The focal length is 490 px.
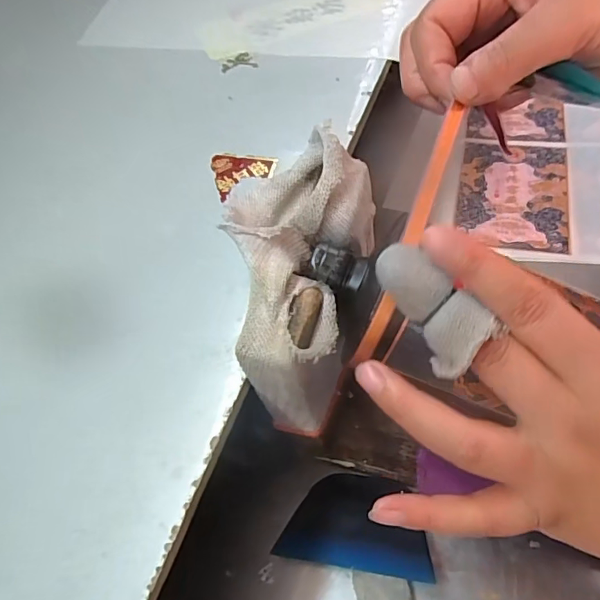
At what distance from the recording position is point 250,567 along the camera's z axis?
0.283 meters

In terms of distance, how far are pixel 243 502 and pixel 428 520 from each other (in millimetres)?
159

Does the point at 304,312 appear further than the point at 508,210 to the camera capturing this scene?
No

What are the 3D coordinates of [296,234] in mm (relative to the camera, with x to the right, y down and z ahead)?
(0, -29, 235)

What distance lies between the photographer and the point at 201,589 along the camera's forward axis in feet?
0.911

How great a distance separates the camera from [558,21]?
205mm

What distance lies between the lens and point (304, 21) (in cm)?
38.4

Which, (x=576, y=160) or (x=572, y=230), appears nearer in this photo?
(x=572, y=230)

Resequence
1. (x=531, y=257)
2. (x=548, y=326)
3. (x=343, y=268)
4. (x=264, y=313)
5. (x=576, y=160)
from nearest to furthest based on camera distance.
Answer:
1. (x=548, y=326)
2. (x=264, y=313)
3. (x=343, y=268)
4. (x=531, y=257)
5. (x=576, y=160)

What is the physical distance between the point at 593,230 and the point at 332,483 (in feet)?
0.966

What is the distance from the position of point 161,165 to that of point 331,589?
479mm

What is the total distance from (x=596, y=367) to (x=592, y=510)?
0.057 meters

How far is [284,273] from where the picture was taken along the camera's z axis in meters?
0.216

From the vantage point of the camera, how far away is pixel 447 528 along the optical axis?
176 mm

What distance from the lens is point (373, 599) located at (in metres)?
0.254

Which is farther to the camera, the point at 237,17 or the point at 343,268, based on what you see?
the point at 237,17

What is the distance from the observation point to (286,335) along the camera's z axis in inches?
8.02

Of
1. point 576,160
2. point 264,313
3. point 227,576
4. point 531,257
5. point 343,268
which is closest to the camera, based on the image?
point 264,313

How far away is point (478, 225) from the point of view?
405mm

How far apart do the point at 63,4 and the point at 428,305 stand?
0.554 metres

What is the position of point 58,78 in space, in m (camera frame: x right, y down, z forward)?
(-0.234, -0.216, 0.547)

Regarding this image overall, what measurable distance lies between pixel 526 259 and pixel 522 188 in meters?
0.083

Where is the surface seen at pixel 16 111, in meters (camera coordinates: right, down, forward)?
(-0.258, -0.171, 0.515)
